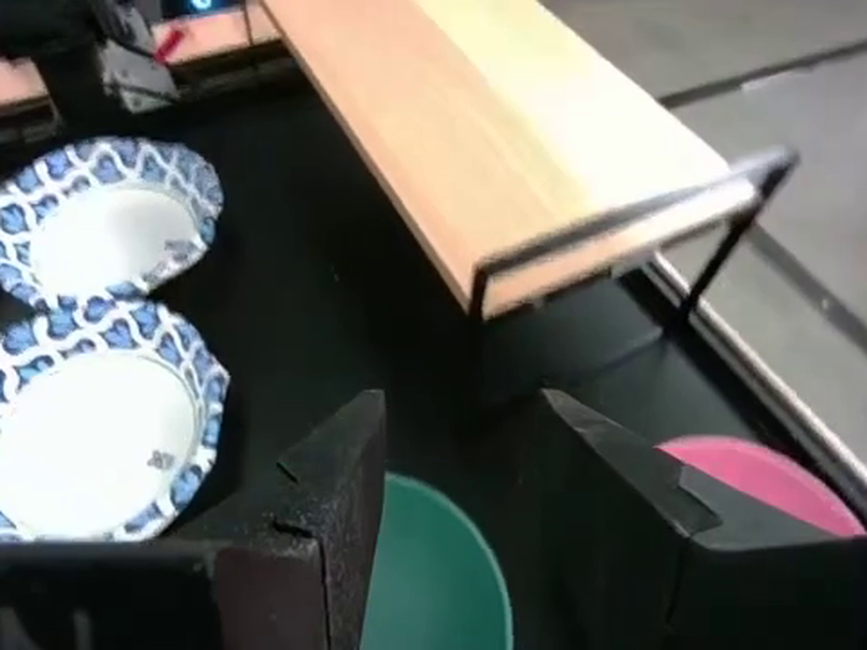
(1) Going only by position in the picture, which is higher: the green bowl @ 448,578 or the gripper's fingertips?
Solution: the gripper's fingertips
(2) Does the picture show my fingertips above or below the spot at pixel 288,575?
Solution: above
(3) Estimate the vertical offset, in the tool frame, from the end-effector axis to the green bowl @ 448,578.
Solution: down by 185 mm
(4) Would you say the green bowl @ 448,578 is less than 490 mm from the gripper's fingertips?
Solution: yep
